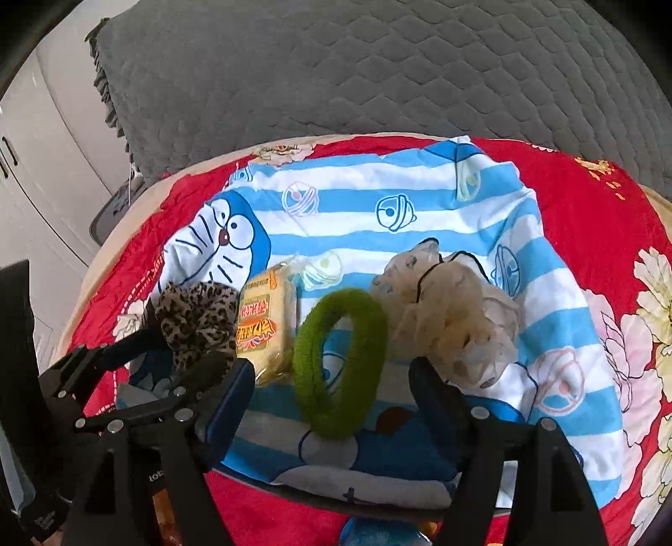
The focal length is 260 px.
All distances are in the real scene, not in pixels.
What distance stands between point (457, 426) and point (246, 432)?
13.7 cm

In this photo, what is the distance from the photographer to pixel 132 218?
0.41 metres

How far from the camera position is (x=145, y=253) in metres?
0.29

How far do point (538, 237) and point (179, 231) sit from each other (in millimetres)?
303

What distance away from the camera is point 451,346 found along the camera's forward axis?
0.11 m

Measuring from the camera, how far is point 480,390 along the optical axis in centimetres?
12.4

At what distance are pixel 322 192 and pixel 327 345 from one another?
0.14 meters

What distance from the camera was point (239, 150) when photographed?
18.28 inches

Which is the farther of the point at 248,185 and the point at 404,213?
the point at 248,185

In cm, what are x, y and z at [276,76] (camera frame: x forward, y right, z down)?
(34.6, -10.2, -34.4)

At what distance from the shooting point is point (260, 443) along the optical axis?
0.13 metres

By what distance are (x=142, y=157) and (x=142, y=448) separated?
2.459 ft

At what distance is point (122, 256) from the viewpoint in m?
0.32

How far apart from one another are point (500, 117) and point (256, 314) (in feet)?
1.49

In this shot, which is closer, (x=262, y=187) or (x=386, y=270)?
(x=386, y=270)

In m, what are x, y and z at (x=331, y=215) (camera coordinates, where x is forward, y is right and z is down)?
(0.232, -0.004, -0.052)

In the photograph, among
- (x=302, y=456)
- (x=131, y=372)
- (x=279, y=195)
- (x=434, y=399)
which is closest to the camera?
(x=434, y=399)

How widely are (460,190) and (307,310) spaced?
156 mm

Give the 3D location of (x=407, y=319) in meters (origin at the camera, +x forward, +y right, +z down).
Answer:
(0.123, 0.035, 0.023)

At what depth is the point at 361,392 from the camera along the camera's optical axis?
0.385 feet

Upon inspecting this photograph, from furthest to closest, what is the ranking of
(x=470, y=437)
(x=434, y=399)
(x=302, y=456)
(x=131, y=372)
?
(x=131, y=372) > (x=302, y=456) > (x=434, y=399) > (x=470, y=437)

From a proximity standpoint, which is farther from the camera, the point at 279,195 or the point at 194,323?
the point at 279,195

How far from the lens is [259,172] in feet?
0.81
